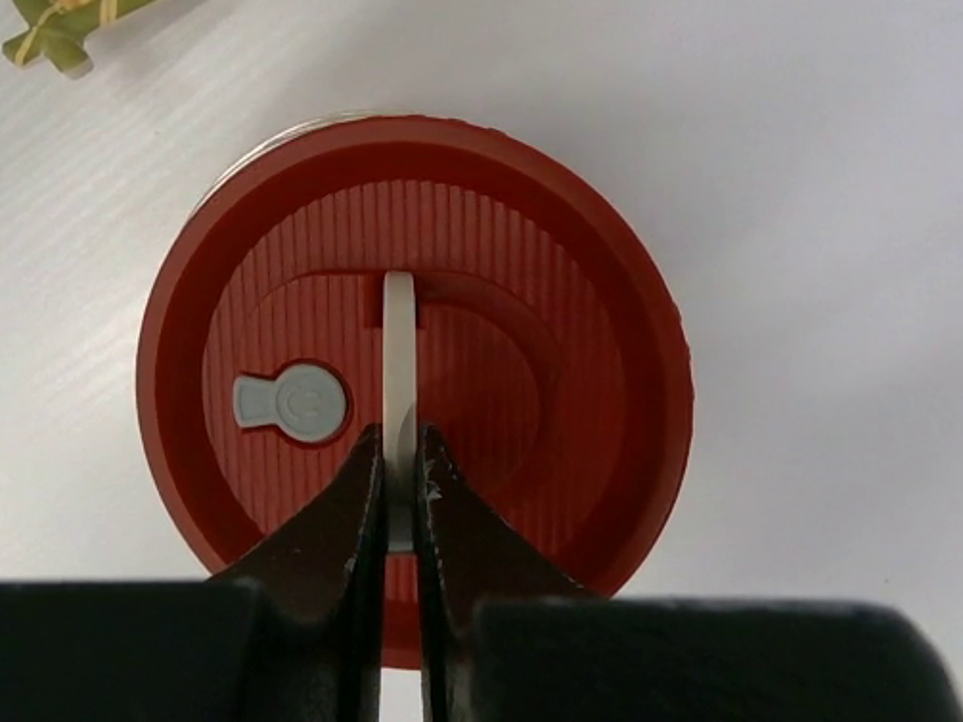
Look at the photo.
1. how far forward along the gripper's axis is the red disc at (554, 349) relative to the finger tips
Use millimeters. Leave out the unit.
12
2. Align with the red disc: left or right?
right
